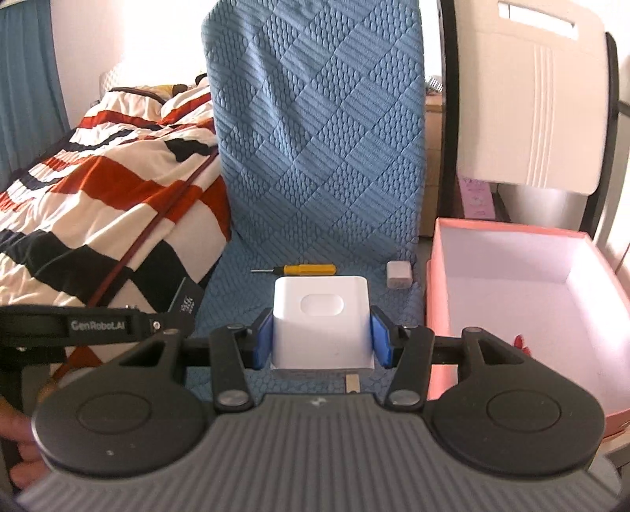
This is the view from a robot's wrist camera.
(1) is the charger located at (399,275) behind the white plug-like block located at (321,314) depth-wise
True or false?
Solution: True.
(2) Is the surface at (196,14) or is the surface at (512,139) the farther one from the camera?
Solution: From the camera's viewpoint, the farther of the surface at (196,14) and the surface at (512,139) is the surface at (196,14).
(3) Find the real distance, not the image one, between the open pink box located at (523,299) and the white plug-like block located at (321,314).
Solution: A straight line from the open pink box located at (523,299) to the white plug-like block located at (321,314) would be 46.6 centimeters long.
